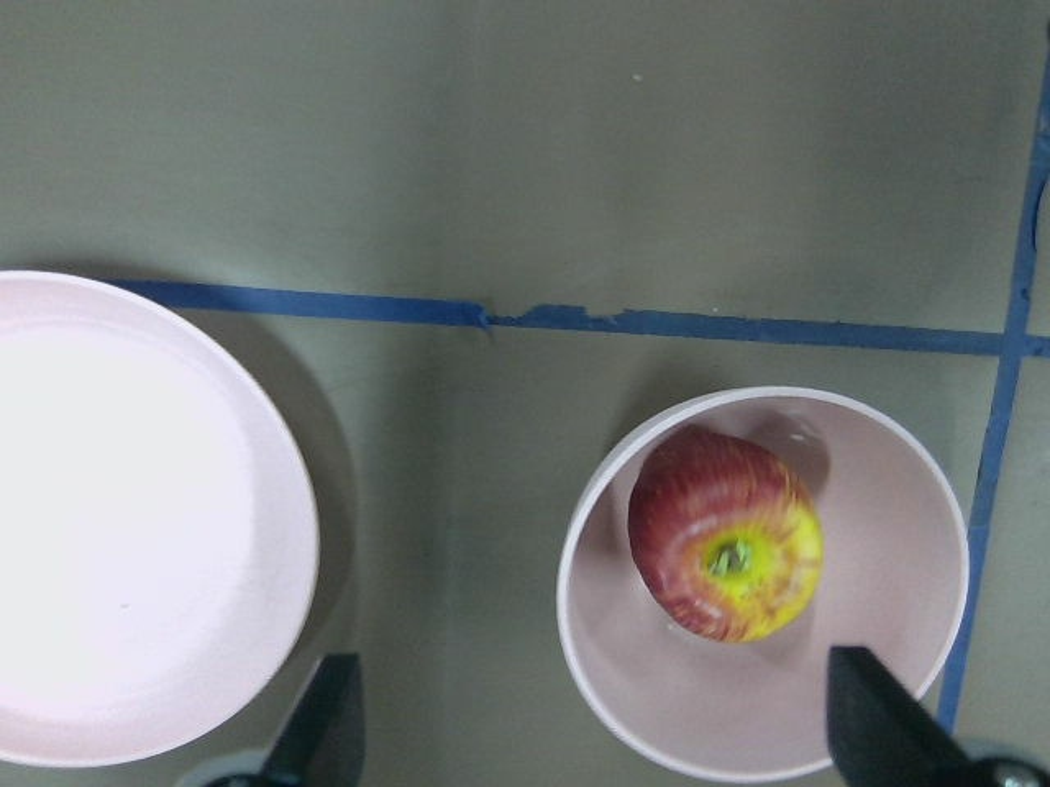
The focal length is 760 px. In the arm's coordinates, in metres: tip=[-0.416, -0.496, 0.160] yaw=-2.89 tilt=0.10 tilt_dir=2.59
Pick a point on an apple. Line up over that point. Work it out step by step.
Apple: at (725, 559)
Where the gripper would land: (531, 461)
Offset right in the picture ≈ 0.066 m
Offset up in the picture ≈ -0.022 m
Picture right, in the arm's axes = (cos(yaw), sin(yaw)) = (cos(-2.89), sin(-2.89)) = (-0.969, -0.249)
Picture up, in the arm's axes = (-sin(yaw), cos(yaw)) = (0.249, -0.969)
Move = offset right × picture right + offset up × picture up = 0.066 × (-0.969, -0.249) + (-0.022) × (0.249, -0.969) = (-0.069, 0.005) m
Target = tip + move = (-0.416, -0.496) + (-0.069, 0.005) = (-0.485, -0.491) m
Distance to move = √((-0.069)² + 0.005²) = 0.069 m
Lined up already (within 0.02 m)? 0.069 ≥ 0.02, so no
